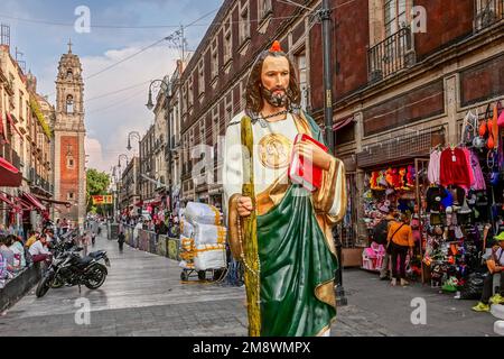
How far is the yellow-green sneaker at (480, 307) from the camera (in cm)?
735.9
